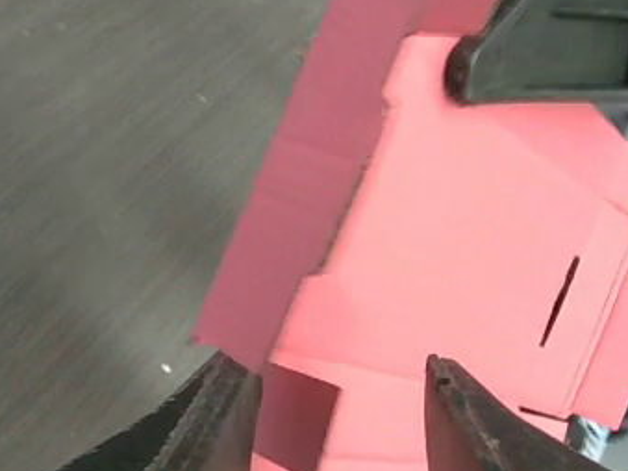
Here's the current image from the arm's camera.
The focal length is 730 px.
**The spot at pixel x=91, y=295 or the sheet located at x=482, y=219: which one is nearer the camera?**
sheet located at x=482, y=219

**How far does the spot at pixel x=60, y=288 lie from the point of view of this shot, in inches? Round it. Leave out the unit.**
15

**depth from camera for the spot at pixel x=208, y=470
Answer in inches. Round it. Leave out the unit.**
4

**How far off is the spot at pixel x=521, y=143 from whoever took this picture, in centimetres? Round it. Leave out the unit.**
21

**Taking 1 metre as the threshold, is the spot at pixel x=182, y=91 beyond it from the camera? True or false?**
false

